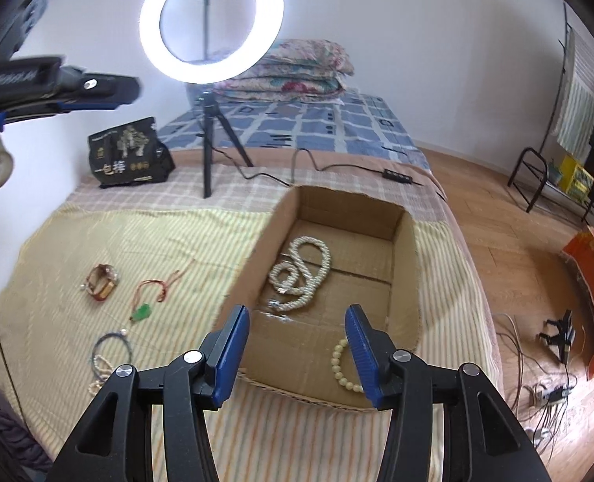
Depth to the spot at (497,206), please.
Answer:
1031 millimetres, roughly.
Is the spot at (485,177) more than 2200 millimetres from where the picture was taken?
Answer:
no
What's the difference between how far the spot at (356,104) is and how far the spot at (168,111) is from the camera?
Answer:
Around 186 millimetres deeper.
Which is further into the scene, the spot at (308,46) or the spot at (323,306)?
Answer:
I think the spot at (308,46).
What depth does the camera see the spot at (109,352) at?
Answer:
I'd estimate 211 millimetres.
